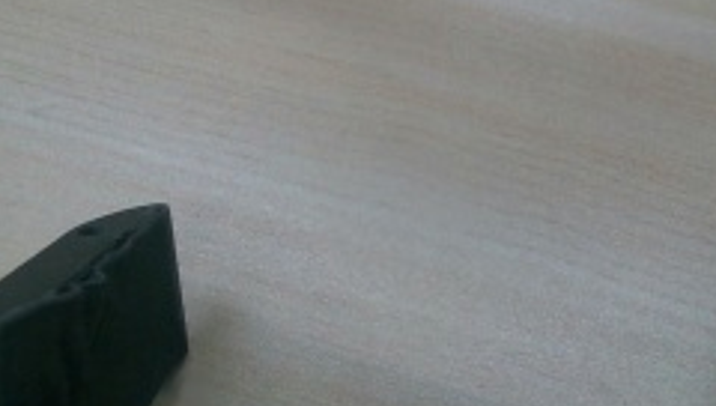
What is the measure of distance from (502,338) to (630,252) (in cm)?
2.7

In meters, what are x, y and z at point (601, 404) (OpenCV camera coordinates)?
(0.037, 0.031, 0.096)

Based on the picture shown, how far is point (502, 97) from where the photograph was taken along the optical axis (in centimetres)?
11.9

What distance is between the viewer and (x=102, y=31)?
134mm

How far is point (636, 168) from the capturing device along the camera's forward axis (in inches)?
4.34

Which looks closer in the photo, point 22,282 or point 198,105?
point 22,282

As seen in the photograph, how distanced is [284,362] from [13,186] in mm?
59

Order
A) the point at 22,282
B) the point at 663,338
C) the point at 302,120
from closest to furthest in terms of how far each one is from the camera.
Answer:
1. the point at 22,282
2. the point at 663,338
3. the point at 302,120

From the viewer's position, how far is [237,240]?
0.11 meters

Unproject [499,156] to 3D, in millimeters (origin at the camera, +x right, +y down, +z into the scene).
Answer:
(26, -8, 114)

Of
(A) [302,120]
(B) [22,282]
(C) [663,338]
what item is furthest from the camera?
(A) [302,120]

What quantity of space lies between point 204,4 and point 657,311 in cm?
10.4

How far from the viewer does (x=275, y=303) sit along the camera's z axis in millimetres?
108

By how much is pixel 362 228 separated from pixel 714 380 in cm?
6.1

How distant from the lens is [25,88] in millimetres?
130

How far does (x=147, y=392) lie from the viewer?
0.08m

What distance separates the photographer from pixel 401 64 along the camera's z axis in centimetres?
12.4

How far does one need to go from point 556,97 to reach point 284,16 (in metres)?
0.06

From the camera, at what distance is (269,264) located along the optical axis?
0.11 m

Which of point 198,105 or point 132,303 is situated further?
point 198,105

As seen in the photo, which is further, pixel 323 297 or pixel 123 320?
pixel 323 297

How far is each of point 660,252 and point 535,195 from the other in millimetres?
23

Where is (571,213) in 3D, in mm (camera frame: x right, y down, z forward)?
(37, 2, 108)
